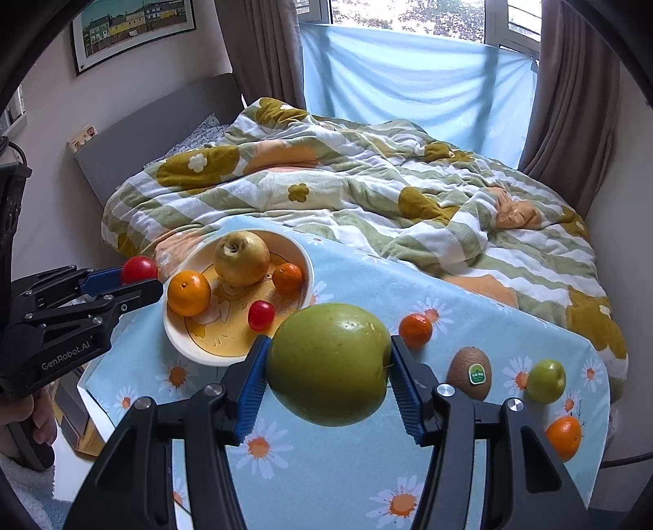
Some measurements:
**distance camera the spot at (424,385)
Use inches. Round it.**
Somewhere near 3 in.

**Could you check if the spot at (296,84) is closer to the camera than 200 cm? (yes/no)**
yes

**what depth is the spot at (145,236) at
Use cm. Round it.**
Estimated at 70 cm.

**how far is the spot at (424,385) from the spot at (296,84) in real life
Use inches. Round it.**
approx 62 in

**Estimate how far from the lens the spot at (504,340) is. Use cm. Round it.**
Maybe 25 cm.

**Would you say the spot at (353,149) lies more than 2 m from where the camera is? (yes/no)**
no

